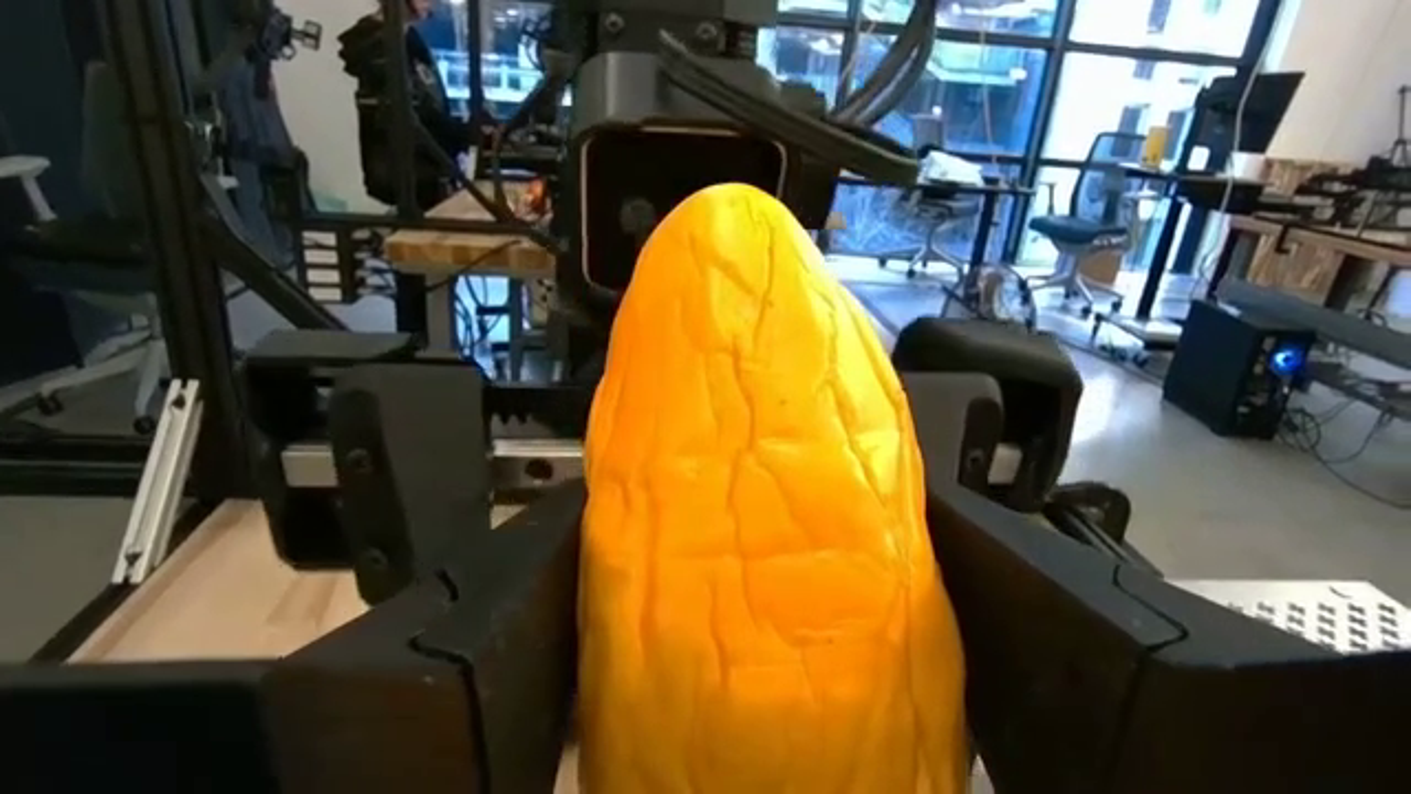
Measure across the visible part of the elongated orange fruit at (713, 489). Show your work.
Actual size ~ 3.9 cm
Edge pixels: (589, 489), (922, 489)
Apparent size = 922 - 589 = 333 px
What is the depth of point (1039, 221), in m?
4.525
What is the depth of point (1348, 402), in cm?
295.4
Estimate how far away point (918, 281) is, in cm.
477.2
